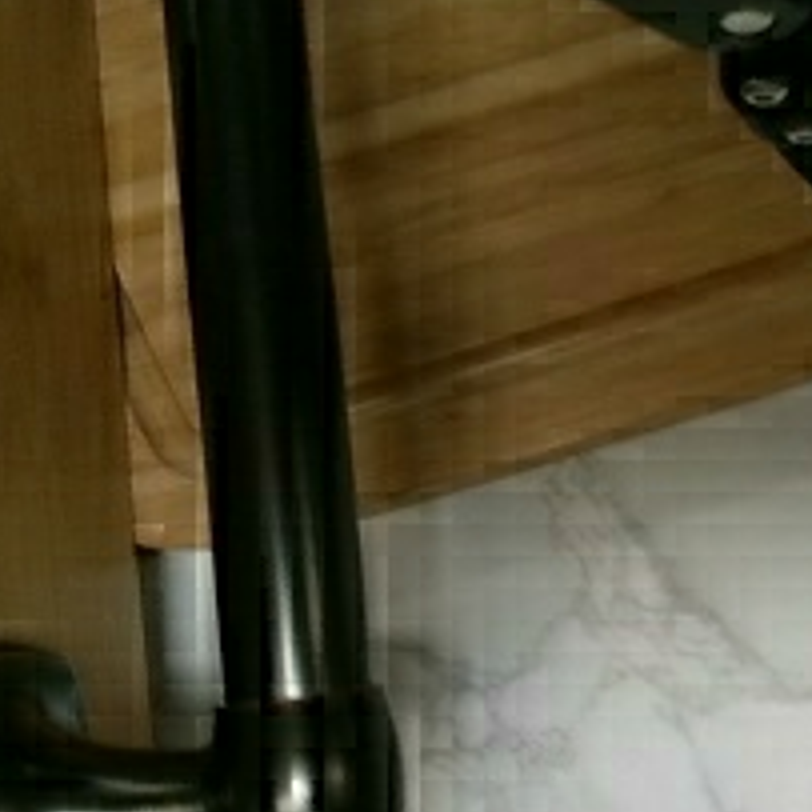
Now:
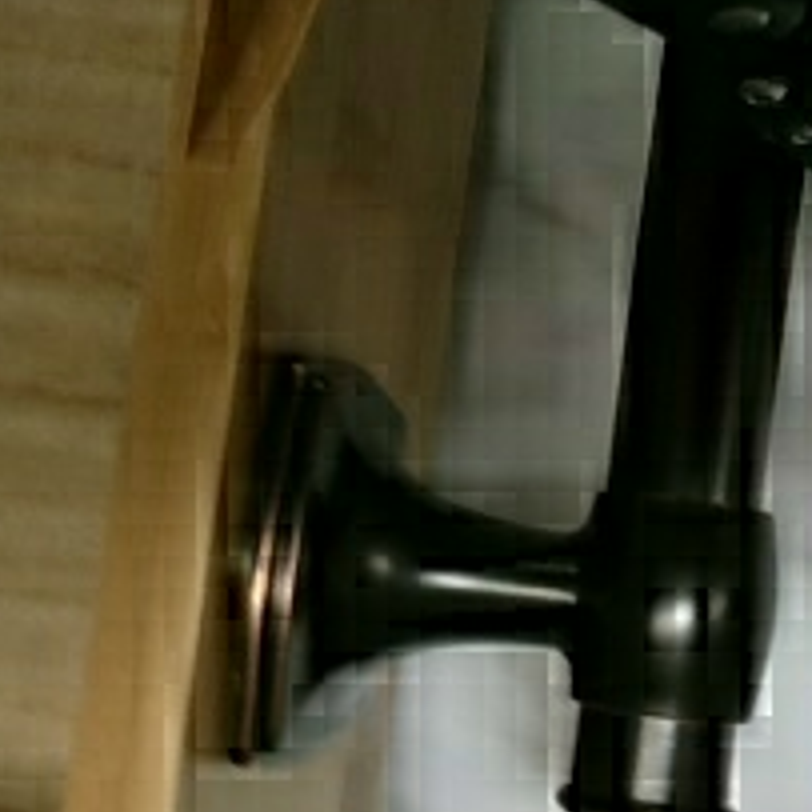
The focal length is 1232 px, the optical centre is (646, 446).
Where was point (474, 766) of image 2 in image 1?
out of view
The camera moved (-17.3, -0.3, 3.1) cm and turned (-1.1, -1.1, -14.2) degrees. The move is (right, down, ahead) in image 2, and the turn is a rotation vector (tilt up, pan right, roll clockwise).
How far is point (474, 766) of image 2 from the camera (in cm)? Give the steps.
Same point in image 1: out of view, so can't triangulate
Depth: about 24.8 cm
